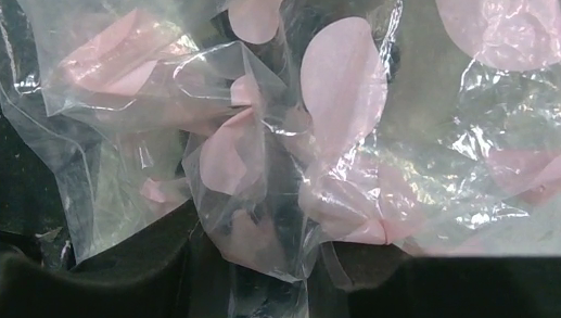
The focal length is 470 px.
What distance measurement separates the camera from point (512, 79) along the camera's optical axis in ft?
0.287

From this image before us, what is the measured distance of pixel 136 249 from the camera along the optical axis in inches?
3.37

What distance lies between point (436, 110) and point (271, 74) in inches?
1.27

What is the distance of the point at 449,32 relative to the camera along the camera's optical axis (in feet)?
0.281

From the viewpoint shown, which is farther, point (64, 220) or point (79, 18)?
point (64, 220)

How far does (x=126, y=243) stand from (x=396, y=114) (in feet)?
0.184

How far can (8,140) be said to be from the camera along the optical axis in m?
0.185

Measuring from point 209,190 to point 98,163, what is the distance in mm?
111

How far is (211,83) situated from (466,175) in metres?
0.052

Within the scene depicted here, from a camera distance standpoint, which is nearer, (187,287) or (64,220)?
(187,287)

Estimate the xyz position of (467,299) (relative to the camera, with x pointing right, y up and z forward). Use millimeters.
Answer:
(13, -9, 32)

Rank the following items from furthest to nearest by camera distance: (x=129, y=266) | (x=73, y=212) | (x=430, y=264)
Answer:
(x=73, y=212), (x=129, y=266), (x=430, y=264)

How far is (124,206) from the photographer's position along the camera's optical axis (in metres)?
0.184

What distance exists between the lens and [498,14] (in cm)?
8.5

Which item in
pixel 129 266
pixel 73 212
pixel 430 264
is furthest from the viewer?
pixel 73 212

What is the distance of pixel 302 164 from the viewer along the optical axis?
8.5 cm

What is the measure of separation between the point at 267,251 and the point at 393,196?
2.6 centimetres

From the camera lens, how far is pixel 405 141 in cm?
8.9

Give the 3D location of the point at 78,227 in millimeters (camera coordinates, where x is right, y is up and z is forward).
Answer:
(-81, -27, 191)

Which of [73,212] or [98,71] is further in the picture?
[73,212]

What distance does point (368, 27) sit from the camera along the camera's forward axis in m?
0.082

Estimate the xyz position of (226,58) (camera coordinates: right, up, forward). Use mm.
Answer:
(-10, 18, 85)

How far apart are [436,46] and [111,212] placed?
5.69 inches
